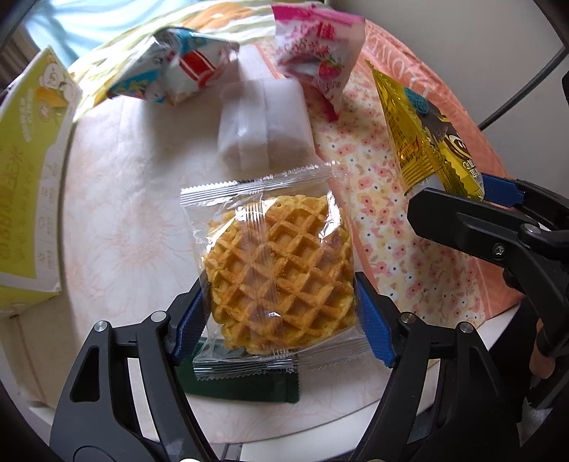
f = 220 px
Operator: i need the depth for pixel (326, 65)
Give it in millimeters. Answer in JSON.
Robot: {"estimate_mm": 147}
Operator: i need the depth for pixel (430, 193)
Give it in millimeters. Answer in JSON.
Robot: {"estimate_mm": 64}
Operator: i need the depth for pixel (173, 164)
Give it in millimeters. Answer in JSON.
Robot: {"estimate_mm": 158}
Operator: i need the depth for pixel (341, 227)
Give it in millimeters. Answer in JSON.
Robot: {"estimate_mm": 110}
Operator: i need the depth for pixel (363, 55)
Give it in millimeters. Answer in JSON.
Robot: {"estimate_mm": 216}
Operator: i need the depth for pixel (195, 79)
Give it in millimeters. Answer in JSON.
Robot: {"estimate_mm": 143}
